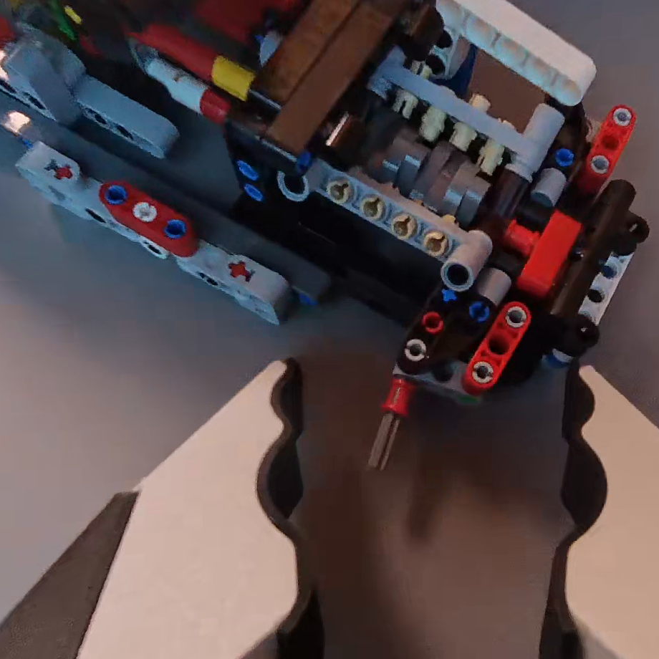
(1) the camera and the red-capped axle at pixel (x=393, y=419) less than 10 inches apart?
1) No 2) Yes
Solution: 2
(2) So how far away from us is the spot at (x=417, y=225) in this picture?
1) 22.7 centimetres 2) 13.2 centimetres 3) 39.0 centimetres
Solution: 2
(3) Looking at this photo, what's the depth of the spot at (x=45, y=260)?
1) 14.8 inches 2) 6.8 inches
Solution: 2
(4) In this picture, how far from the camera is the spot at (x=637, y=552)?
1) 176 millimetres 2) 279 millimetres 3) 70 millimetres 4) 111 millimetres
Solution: 3
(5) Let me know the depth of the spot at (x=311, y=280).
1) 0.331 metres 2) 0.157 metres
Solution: 2
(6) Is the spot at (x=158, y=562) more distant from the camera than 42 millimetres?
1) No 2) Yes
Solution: 2
